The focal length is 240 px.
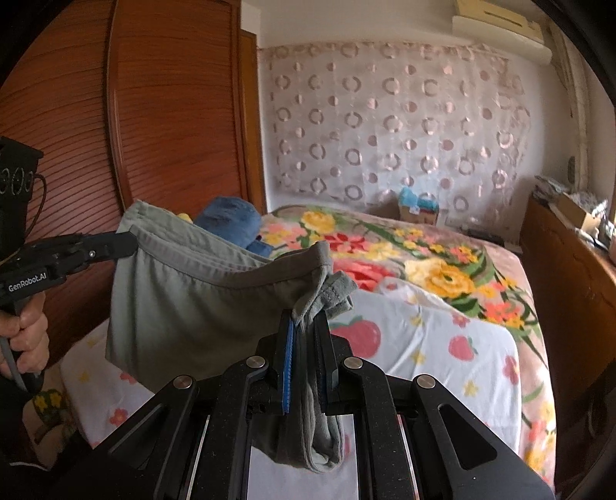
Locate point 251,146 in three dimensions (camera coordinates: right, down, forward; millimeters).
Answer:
(-464, -996, 1977)

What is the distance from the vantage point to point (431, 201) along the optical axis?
1.670 meters

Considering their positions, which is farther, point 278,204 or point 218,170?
point 278,204

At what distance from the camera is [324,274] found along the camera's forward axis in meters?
0.131

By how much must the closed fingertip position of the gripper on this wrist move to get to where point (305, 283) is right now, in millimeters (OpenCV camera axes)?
(1, -20, 7)

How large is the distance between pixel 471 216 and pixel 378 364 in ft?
6.062

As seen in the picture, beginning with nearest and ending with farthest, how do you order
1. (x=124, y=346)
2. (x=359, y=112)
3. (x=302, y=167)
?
(x=124, y=346) < (x=359, y=112) < (x=302, y=167)

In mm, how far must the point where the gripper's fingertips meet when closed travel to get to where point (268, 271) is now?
38

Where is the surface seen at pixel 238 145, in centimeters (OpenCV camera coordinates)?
(-34.2, -59.0, 114.3)

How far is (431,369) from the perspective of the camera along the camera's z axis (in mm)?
253

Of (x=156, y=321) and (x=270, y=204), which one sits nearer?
(x=156, y=321)

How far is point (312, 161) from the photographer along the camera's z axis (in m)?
2.005

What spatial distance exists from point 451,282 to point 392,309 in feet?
2.098

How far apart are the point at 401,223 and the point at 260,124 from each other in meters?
1.625

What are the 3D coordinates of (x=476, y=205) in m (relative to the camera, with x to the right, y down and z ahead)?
(1.387, -0.395, 1.485)

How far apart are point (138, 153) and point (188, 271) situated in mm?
831

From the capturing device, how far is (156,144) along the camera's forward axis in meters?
0.728

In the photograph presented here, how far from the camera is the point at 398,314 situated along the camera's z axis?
1.135 feet

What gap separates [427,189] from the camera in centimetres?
168.8

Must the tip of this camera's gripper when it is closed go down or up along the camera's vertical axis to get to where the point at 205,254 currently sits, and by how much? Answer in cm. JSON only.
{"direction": "up", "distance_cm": 3.7}

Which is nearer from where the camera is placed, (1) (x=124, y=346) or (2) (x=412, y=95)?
(1) (x=124, y=346)

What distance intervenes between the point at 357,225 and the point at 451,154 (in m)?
1.058

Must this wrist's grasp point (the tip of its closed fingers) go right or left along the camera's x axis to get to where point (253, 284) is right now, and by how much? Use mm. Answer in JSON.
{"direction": "left", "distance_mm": 32}

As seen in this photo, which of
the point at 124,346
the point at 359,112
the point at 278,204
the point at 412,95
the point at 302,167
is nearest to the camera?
the point at 124,346

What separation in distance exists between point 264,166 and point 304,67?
3.491 feet

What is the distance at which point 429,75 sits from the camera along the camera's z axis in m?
1.195

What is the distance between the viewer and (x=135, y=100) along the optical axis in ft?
1.871
